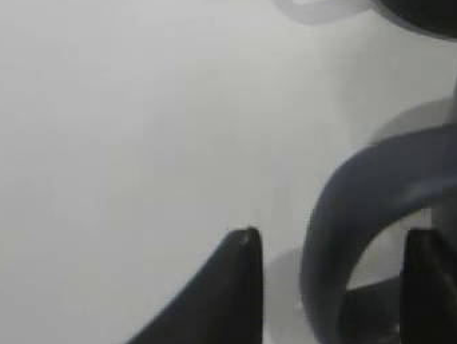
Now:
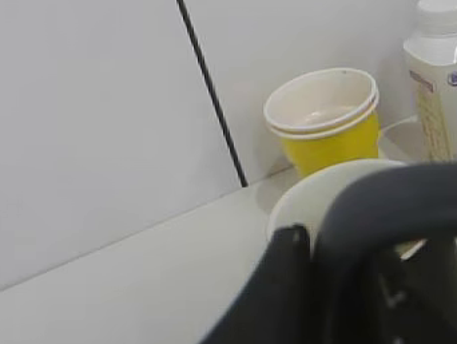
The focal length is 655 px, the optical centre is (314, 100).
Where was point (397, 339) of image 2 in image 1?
on the gripper
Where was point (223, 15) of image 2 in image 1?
out of view
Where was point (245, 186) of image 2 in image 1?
out of view
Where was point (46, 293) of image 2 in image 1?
out of view
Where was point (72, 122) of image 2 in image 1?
out of view
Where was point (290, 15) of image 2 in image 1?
out of view
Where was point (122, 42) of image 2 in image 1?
out of view
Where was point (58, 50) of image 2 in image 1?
out of view
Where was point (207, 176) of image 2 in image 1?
out of view
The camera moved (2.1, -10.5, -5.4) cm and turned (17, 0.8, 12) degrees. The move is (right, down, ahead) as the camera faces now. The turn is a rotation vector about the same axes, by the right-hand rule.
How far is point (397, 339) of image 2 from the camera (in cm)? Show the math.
Same point in image 1: it moves with the camera, so can't triangulate
Depth ≈ 8.1 cm
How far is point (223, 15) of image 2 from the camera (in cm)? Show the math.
Same point in image 1: out of view, so can't triangulate
Depth ≈ 44.1 cm
